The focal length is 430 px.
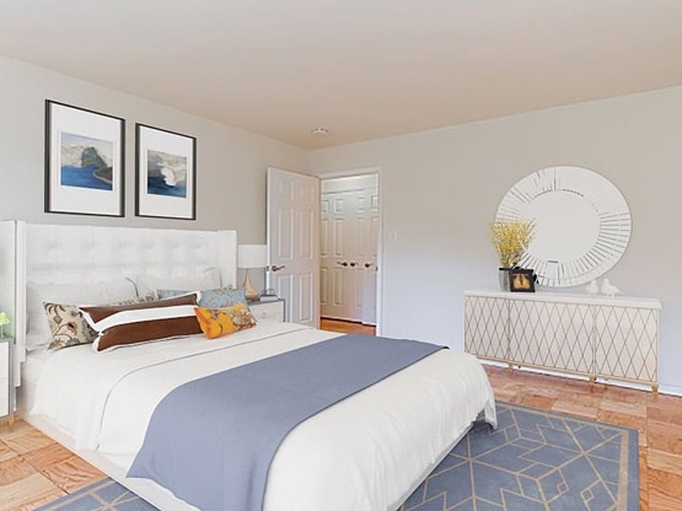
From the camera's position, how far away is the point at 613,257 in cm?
379

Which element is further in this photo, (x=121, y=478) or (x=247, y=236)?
(x=247, y=236)

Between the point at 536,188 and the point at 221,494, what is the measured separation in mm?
3782

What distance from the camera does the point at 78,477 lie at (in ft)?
7.17

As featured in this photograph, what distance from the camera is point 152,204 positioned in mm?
3853

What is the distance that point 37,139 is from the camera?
3.10m

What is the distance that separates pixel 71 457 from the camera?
2384 mm

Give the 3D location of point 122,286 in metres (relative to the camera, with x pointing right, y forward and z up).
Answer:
(-1.70, 3.33, -0.24)

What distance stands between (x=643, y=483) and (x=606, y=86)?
285 cm

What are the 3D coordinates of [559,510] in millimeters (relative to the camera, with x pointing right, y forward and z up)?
(976, 1953, -1139)

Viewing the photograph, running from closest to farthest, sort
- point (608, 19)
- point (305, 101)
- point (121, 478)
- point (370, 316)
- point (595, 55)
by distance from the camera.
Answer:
point (121, 478)
point (608, 19)
point (595, 55)
point (305, 101)
point (370, 316)

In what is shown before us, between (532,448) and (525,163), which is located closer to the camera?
(532,448)

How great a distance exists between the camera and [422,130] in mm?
4751

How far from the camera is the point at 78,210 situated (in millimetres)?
3319

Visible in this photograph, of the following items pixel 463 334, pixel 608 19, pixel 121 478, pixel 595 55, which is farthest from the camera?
pixel 463 334

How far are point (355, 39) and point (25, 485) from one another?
9.86 ft

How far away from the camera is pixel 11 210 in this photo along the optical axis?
2978 millimetres

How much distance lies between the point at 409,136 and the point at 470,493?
147 inches

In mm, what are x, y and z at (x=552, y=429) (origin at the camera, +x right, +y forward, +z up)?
(1362, 2821, -1122)

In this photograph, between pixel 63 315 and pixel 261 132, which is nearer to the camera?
pixel 63 315

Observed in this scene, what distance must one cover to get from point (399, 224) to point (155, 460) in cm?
377

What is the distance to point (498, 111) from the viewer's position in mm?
4092

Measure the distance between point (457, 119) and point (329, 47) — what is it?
2.02 meters
